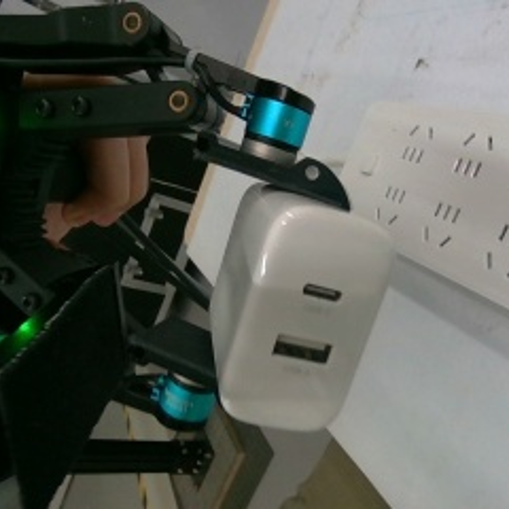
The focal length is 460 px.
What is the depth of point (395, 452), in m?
0.264
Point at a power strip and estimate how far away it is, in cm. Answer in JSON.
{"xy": [497, 194], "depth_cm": 21.9}
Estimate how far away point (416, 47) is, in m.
0.337
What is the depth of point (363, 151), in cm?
31.0
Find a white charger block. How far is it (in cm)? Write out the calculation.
Pixel: (302, 285)
Endpoints: (254, 424), (326, 206)
Span in pixels = √((326 − 254)² + (424 − 206)²) = 230 px
Actual span ≈ 4.2 cm
Depth = focal length × actual span / span in pixels = 460 × 4.2 / 230 = 8.4 cm
